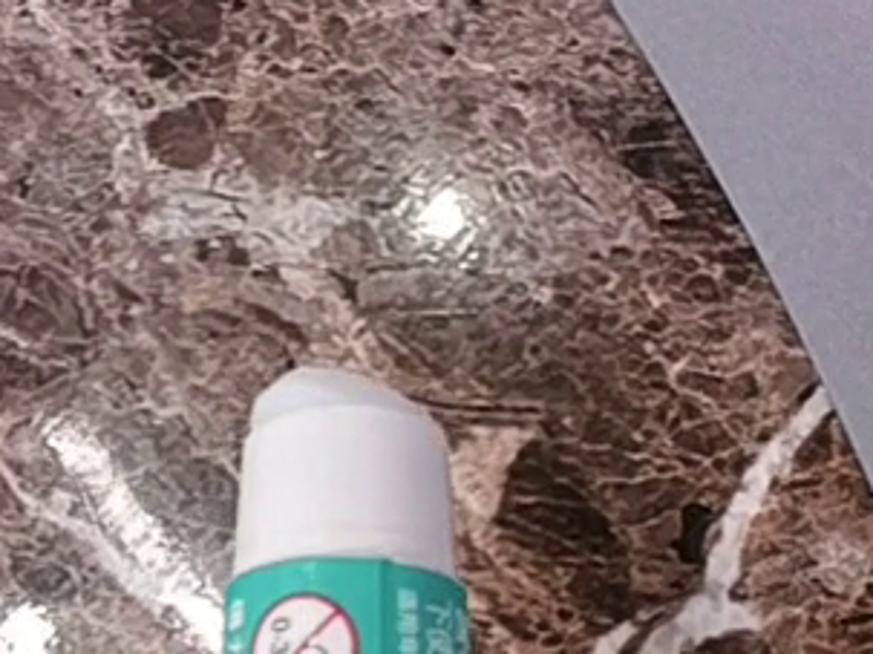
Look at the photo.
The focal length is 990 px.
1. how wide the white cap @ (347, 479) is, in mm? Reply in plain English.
Probably around 19 millimeters.
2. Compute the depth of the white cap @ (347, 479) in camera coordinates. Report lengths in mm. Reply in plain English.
Its depth is about 85 millimeters.
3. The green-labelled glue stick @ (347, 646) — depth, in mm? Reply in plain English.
The green-labelled glue stick @ (347, 646) sits about 77 millimeters away.
